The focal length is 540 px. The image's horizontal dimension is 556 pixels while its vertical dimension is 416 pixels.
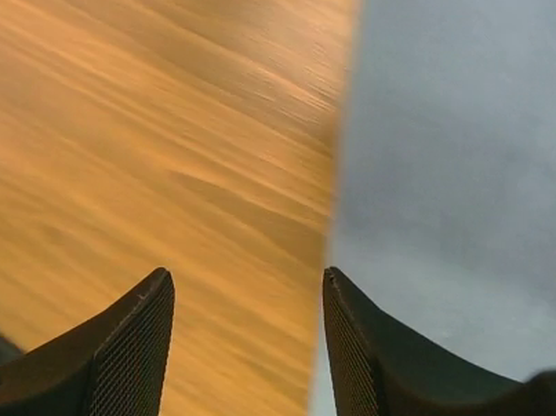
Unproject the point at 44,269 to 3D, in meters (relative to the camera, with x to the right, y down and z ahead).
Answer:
(-0.118, 0.031, 0.270)

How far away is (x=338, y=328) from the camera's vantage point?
118mm

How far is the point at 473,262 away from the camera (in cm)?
16.5

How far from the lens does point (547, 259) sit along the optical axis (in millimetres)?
154

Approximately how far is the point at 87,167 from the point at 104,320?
12.8 cm

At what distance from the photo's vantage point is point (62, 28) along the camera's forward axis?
7.57 inches

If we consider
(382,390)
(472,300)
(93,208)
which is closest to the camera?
(382,390)

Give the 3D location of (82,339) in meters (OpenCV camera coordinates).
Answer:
(-0.035, 0.023, 0.095)

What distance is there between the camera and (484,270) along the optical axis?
0.541ft

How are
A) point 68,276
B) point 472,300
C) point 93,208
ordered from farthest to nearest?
point 68,276 > point 93,208 > point 472,300

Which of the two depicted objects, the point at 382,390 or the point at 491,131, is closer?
the point at 382,390

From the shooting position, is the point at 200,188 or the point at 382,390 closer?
the point at 382,390

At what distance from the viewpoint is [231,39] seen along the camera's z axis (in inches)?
6.53

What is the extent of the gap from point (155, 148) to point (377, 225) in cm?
8.6

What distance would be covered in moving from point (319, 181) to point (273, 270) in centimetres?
4.4

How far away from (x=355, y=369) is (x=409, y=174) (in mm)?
79

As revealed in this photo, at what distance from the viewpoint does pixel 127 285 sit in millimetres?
246

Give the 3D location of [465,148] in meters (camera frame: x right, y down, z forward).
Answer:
(0.051, -0.016, 0.149)

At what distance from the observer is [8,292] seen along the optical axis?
29.6 centimetres

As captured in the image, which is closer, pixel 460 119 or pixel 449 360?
pixel 449 360

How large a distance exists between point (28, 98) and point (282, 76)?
115mm

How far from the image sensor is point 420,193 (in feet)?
0.529
